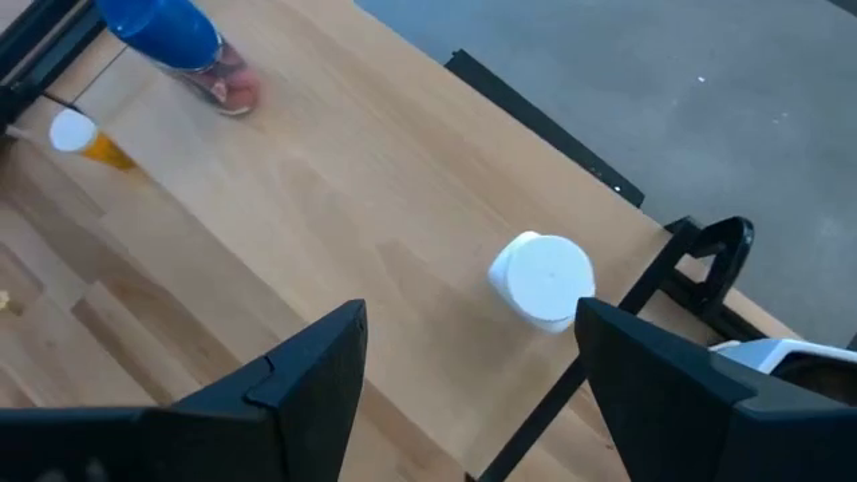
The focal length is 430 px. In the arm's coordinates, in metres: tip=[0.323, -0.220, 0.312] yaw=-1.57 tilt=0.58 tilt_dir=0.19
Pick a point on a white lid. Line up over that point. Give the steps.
White lid: pixel (549, 272)
Spot straight below the gripper: (487, 327)
Error right in the picture ≈ 0.030 m
Error up in the picture ≈ 0.023 m
Picture right, in the arm's axes = (cos(yaw), sin(yaw)) = (cos(-1.57), sin(-1.57)) = (0.001, -1.000)
Picture up, in the arm's axes = (-sin(yaw), cos(yaw)) = (1.000, 0.001)
Move = error right × picture right + error up × picture up = 0.030 × (0.001, -1.000) + 0.023 × (1.000, 0.001) = (0.023, -0.030) m
Goal = tip + move = (0.323, -0.220) + (0.023, -0.030) = (0.346, -0.250) m
Length of the move = √(0.023² + (-0.030)²) = 0.038 m
Lined up to begin with (within 0.02 m)? 0.038 ≥ 0.02, so no
